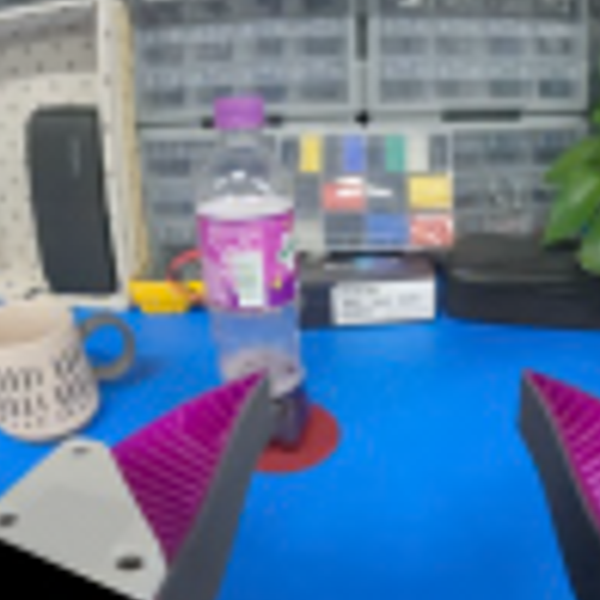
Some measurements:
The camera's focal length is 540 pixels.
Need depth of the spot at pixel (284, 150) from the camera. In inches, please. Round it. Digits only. 22
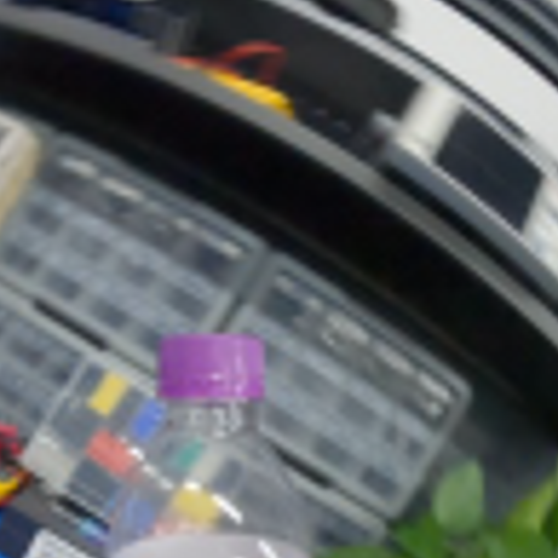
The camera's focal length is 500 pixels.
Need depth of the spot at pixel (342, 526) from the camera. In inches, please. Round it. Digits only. 20
